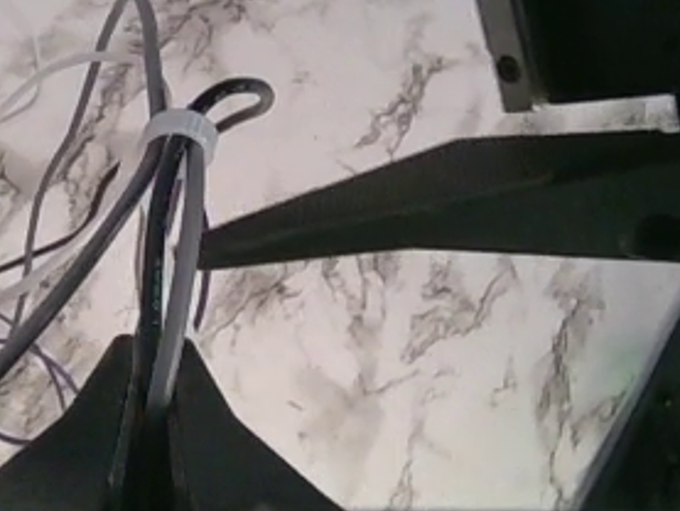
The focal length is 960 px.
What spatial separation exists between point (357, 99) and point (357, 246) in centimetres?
40.3

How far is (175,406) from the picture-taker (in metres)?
0.111

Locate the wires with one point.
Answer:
(168, 256)

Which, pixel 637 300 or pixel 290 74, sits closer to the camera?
pixel 290 74

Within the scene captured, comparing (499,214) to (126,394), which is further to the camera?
(499,214)

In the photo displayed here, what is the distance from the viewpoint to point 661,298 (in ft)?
2.131

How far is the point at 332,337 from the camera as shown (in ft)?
1.641

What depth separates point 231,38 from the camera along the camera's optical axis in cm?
53.2

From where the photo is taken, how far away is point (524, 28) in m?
0.209

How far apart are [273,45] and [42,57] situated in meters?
0.139

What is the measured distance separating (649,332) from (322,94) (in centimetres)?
25.4

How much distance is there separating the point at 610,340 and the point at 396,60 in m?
0.211

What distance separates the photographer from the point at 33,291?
419 mm

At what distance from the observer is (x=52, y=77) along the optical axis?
461 mm

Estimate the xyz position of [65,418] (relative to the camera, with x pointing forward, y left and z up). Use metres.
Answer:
(0.104, 0.031, -0.018)

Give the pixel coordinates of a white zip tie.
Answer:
(177, 126)

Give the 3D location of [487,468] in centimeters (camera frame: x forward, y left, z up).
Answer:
(52.7, -7.5, -11.1)

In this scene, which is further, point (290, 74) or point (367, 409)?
point (290, 74)

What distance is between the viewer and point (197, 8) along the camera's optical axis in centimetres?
52.5
